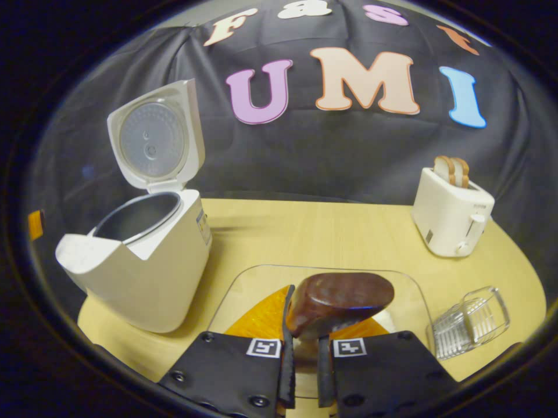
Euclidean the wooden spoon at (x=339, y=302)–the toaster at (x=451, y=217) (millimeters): 372
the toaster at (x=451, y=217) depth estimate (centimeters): 25
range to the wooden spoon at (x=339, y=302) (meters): 0.05
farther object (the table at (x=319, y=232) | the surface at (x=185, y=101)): table at (x=319, y=232)
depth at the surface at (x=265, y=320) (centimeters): 9
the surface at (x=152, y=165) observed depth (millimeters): 333
